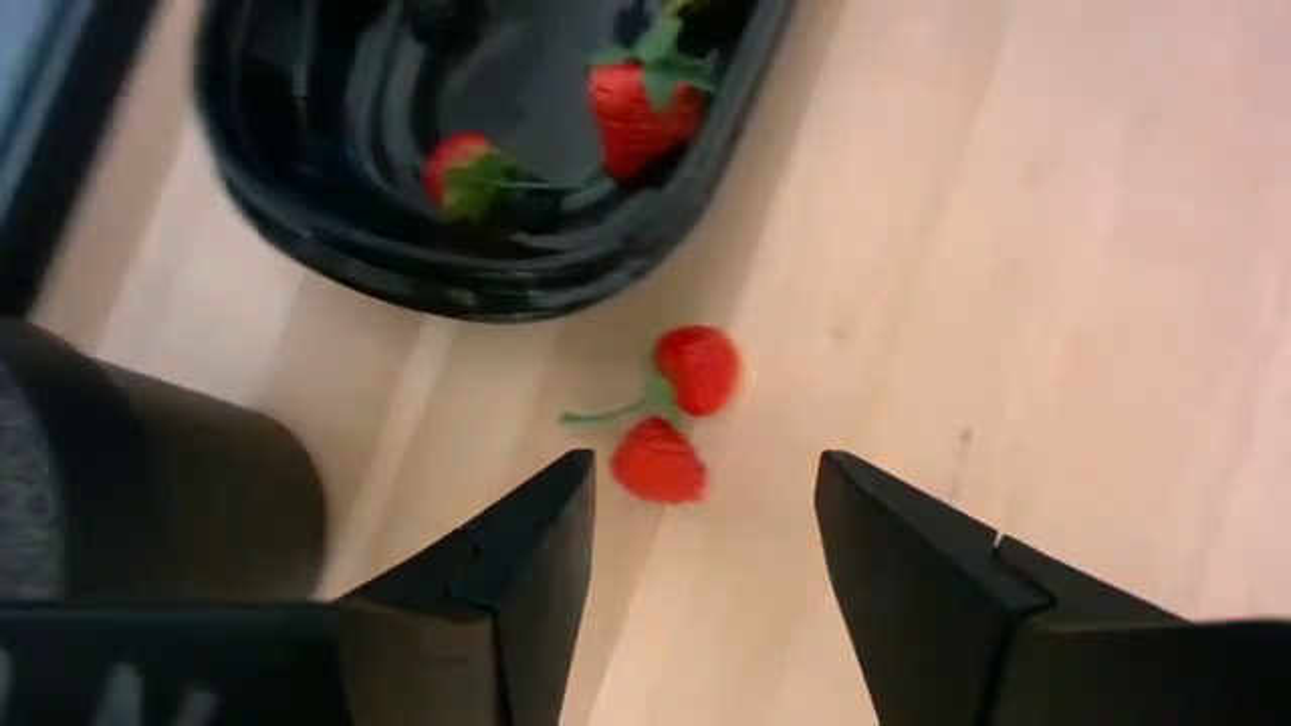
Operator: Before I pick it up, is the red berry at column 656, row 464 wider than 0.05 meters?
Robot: No
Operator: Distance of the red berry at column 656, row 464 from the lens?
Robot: The camera is 0.178 meters from the red berry at column 656, row 464.
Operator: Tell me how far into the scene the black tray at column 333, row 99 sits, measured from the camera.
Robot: I'd estimate 0.209 meters.
